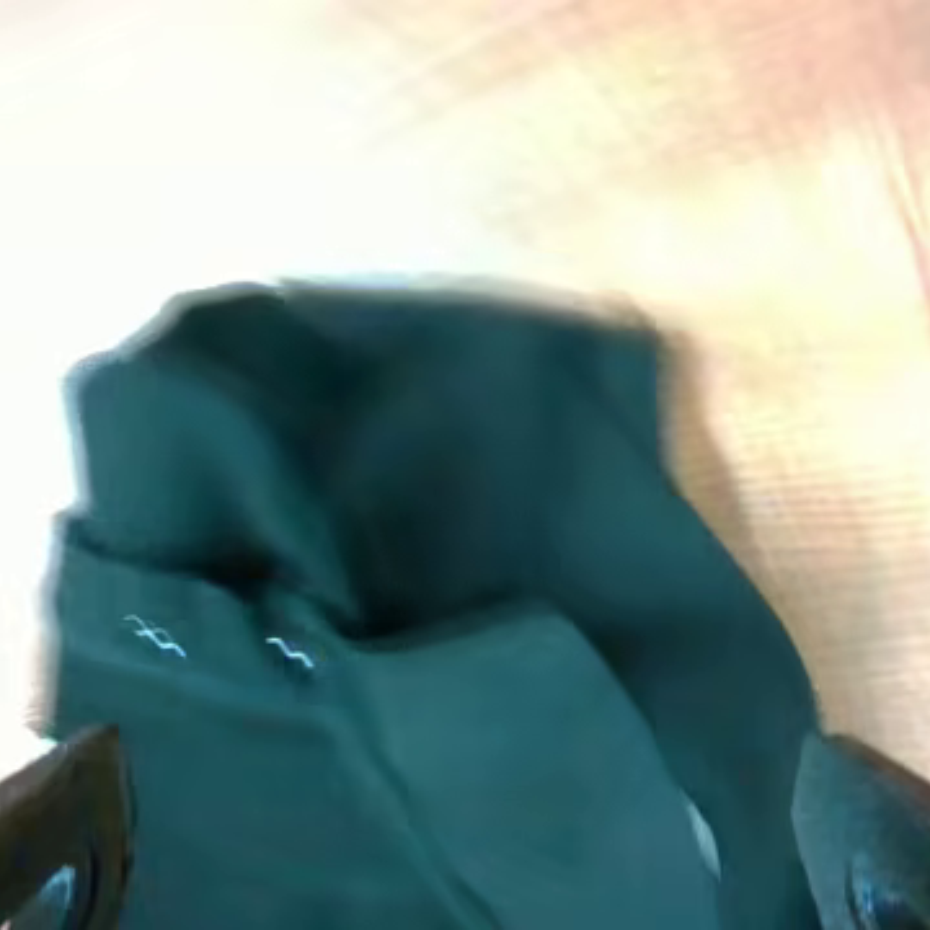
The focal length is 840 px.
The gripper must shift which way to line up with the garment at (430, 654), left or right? left
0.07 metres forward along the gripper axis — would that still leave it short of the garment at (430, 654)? yep
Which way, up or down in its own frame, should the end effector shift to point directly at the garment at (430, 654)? down
